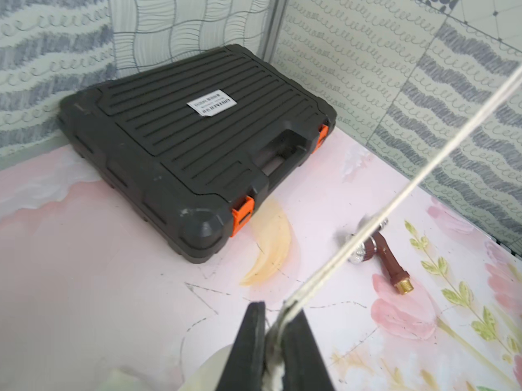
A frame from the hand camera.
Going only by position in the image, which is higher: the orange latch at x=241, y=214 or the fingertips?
In the image, the orange latch at x=241, y=214 appears higher than the fingertips.
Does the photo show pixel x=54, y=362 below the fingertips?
Yes.
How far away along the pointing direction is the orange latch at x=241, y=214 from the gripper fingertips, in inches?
8.5 in along the approach axis.
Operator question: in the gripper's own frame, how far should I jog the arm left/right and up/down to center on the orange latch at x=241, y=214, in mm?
Move the gripper 39 mm to the left and 121 mm down.
